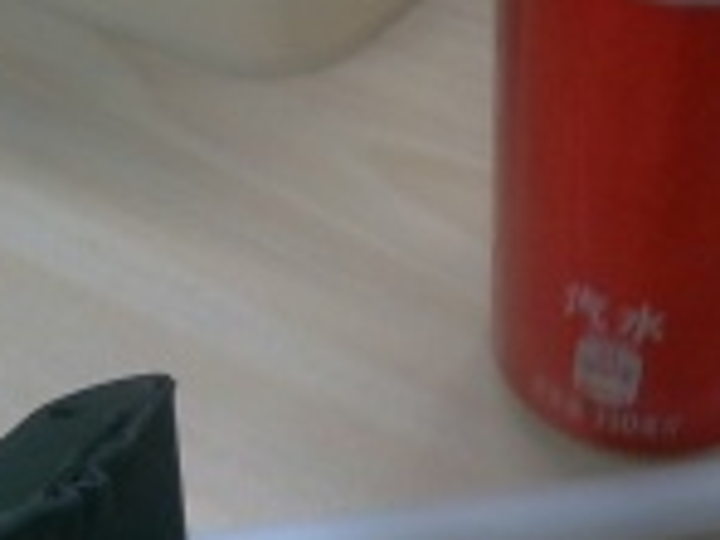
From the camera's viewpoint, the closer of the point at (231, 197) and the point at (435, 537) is the point at (435, 537).
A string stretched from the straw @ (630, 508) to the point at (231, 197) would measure 4.5 in.
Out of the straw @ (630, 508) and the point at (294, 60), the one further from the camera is the point at (294, 60).
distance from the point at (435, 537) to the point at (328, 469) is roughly 1.0 in
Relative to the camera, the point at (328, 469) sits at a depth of 7.3 in.
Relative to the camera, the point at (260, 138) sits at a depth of 9.9 in.
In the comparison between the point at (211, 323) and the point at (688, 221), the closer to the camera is the point at (688, 221).
